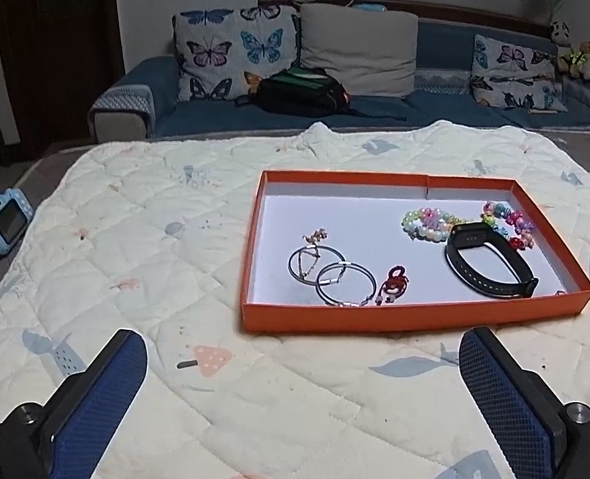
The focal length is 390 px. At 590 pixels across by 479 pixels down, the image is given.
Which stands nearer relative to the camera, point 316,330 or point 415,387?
point 415,387

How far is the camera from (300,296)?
309 millimetres

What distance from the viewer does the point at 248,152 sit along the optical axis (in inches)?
20.26

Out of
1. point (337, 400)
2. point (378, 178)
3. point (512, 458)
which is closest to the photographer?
point (512, 458)

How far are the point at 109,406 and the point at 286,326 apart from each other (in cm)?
19.3

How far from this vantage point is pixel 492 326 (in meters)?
0.277

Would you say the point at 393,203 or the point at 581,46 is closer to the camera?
the point at 393,203

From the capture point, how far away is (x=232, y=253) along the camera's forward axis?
351 millimetres

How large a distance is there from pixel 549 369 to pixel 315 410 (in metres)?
0.181

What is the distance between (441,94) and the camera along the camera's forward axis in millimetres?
1866

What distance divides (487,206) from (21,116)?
8.666 feet

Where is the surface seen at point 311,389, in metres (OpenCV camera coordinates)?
(0.011, 0.099, 0.243)

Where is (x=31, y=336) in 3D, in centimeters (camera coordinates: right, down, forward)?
(-22.2, 8.5, 26.4)

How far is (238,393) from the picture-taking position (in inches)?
9.46

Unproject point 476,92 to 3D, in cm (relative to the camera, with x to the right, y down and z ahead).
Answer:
(98.8, -78.8, 183.5)

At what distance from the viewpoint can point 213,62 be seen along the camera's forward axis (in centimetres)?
166.3

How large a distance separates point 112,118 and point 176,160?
0.956m

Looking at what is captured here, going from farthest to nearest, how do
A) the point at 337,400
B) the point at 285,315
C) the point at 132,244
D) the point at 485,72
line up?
the point at 485,72
the point at 132,244
the point at 285,315
the point at 337,400

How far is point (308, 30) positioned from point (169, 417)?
1.875 meters

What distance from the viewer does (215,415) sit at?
8.93 inches

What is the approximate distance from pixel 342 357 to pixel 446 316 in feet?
0.263

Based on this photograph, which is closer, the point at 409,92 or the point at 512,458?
the point at 512,458

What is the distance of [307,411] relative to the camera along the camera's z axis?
0.230m
